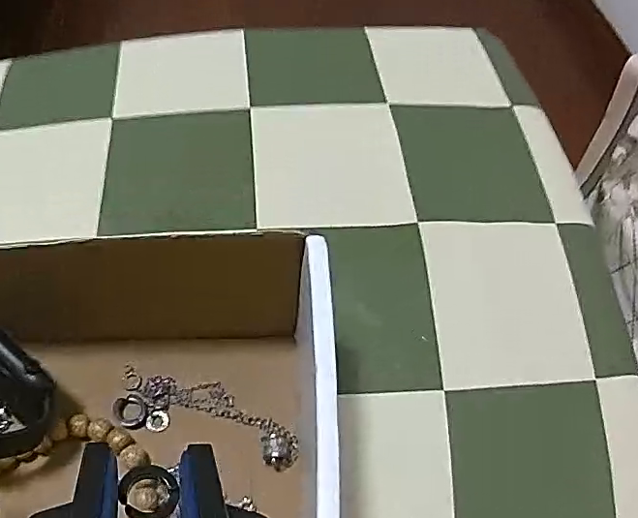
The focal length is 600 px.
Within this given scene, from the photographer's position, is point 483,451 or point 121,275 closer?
point 121,275

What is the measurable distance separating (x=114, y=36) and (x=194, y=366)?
99.6 centimetres

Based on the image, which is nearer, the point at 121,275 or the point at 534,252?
the point at 121,275

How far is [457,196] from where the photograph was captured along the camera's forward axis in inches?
11.64

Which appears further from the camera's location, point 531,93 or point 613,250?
point 613,250

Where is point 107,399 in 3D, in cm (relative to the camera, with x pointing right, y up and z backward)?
(-8.4, -5.7, -22.7)

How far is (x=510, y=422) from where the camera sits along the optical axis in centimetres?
23.6

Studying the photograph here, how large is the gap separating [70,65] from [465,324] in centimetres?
27.3

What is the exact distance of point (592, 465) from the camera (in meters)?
0.228

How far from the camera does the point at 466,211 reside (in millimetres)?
291

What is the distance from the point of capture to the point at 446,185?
298 millimetres

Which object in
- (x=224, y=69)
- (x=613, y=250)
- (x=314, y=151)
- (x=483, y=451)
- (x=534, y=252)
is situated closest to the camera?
(x=483, y=451)

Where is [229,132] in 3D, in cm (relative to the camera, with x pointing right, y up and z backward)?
(-4.5, 6.7, -30.9)

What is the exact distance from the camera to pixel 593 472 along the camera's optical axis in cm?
22.7

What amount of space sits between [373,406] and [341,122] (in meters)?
0.154

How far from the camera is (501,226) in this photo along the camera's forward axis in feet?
0.946

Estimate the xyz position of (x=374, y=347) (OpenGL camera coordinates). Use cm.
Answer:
(2.4, -3.6, -25.0)

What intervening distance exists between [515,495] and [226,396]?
0.127 meters

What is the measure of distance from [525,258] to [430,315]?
61 mm

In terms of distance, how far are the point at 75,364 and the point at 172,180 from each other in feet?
0.345

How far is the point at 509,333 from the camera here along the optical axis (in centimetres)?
25.8

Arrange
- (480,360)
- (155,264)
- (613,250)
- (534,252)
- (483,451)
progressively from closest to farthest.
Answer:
(155,264), (483,451), (480,360), (534,252), (613,250)

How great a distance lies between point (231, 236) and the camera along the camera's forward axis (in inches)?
7.39
